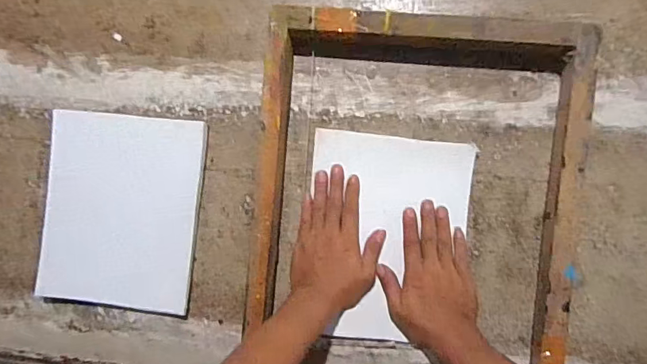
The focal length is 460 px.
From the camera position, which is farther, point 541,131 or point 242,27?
point 242,27

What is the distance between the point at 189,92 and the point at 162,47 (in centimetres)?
7.3

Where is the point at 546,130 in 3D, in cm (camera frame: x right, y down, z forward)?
(28.8, -6.6, 58.4)

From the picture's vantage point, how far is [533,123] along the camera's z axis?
587mm

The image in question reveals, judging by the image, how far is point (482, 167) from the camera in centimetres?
59.5

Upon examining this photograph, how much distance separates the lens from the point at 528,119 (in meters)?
0.59

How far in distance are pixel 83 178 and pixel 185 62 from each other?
0.707ft

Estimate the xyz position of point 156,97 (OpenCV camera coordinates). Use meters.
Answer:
(-0.235, -0.118, 0.667)

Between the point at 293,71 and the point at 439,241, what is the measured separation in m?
0.30

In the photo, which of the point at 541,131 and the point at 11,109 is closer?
the point at 541,131

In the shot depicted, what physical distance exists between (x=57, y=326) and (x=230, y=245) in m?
0.28

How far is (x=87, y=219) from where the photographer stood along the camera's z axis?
0.66 meters

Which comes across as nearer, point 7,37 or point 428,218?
point 428,218

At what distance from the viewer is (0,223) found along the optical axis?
2.249ft

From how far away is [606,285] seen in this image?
0.56 meters

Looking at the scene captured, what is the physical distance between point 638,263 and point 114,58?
756 mm

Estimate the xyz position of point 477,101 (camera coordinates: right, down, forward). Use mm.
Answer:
(203, -105, 600)

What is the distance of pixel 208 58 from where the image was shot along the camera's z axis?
0.66 meters

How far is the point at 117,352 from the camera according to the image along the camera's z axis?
25.82 inches

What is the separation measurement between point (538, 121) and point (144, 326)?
608 mm

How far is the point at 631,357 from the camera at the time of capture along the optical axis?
0.55 metres
